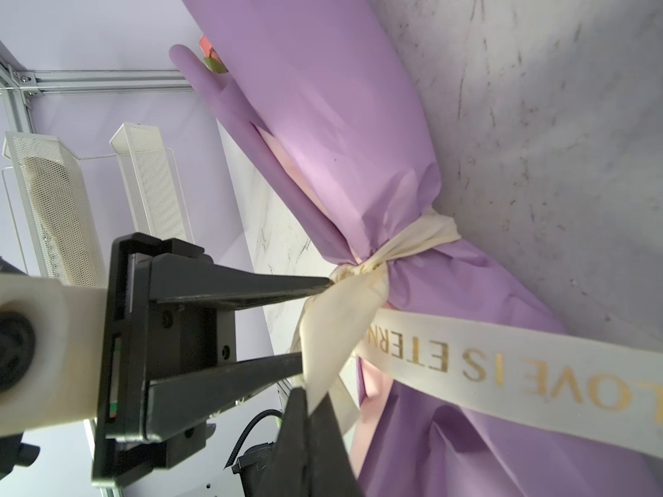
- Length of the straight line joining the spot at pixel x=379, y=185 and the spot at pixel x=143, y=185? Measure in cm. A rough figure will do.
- 53 cm
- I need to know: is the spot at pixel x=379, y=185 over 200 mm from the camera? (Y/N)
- N
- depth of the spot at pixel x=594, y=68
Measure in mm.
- 98 mm
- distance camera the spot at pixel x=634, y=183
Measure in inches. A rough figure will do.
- 4 in
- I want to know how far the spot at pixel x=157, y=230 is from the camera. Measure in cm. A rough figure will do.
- 50 cm
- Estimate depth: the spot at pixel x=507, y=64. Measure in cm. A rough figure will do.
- 12 cm
